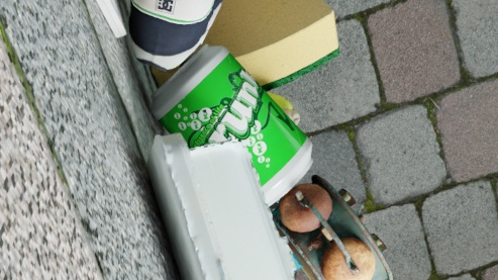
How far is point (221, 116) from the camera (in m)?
0.779
